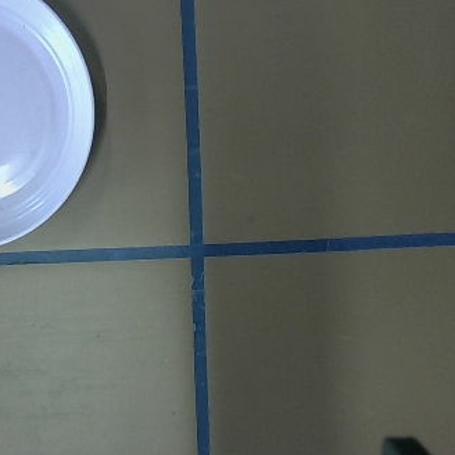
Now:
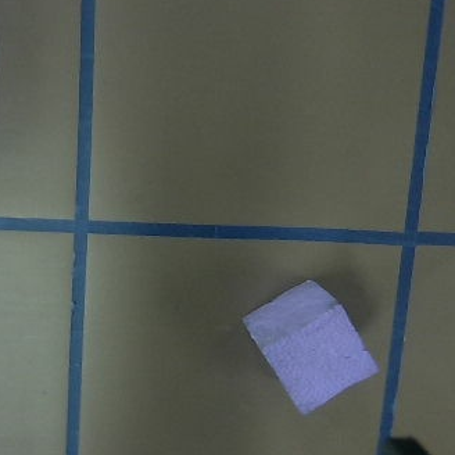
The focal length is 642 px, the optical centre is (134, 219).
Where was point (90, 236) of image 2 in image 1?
[206, 259]
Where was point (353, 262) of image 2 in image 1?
out of view
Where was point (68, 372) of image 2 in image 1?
[194, 391]
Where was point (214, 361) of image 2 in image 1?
[336, 370]
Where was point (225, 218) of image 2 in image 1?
[337, 231]
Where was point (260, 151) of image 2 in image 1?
[366, 164]
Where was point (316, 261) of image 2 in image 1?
[430, 265]
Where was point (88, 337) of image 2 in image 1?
[211, 356]
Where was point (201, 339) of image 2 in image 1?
[322, 350]
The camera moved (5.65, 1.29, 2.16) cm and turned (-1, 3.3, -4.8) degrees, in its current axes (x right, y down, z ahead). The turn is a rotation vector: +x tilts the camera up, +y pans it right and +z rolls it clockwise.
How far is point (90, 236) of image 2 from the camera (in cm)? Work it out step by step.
In image 1: (206, 259)
Lens distortion: small
Without the rotation = (206, 259) rotated by (1, -3.3, 4.8) degrees = (166, 252)
Shift in x = 166 - 90 = 76 px
Pixels from centre = 166 - 134 = 32 px
Depth = (focal length · move right - pixels from centre · move ahead) / shift = (642 · 5.65 - 32 · 2.16) / 76 = (3627.3 - 69.12) / 76 = 3558.18 / 76 = 46.8 cm
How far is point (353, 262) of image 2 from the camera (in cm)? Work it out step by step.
In image 1: out of view, so can't triangulate
Depth ≈ 47.3 cm
